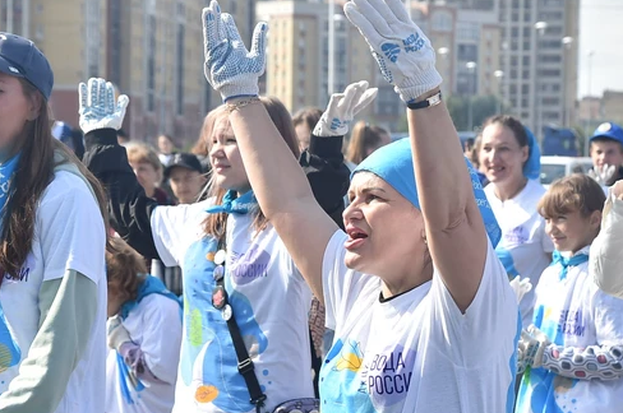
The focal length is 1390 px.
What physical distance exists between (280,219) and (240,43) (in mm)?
499

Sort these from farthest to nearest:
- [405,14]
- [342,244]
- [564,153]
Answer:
[564,153], [342,244], [405,14]

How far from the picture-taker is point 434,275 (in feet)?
9.94

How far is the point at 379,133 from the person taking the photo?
902 centimetres

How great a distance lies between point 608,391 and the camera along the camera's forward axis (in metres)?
5.47

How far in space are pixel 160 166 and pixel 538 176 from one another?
244cm

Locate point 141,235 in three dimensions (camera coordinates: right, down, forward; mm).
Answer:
(-736, 125, 6046)

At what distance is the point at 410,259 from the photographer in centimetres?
318

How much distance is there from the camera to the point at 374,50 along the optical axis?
290 cm

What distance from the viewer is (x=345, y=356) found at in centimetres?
317

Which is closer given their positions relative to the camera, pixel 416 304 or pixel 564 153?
pixel 416 304

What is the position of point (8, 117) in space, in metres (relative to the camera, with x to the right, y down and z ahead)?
(-0.83, -0.24, 3.84)

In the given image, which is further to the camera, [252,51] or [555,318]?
[555,318]

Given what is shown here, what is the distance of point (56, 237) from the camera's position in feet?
11.9

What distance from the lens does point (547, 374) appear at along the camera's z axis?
5.59 m

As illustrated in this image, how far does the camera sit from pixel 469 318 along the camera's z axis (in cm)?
295

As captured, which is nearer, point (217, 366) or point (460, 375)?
point (460, 375)

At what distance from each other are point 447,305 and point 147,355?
10.3 feet

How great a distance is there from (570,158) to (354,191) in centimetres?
2899

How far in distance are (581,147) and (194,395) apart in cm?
5986

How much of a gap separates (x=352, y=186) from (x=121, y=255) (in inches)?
115

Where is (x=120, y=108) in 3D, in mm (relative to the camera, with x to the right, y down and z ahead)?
(-817, -417, 6021)

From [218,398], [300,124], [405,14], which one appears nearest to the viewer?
[405,14]
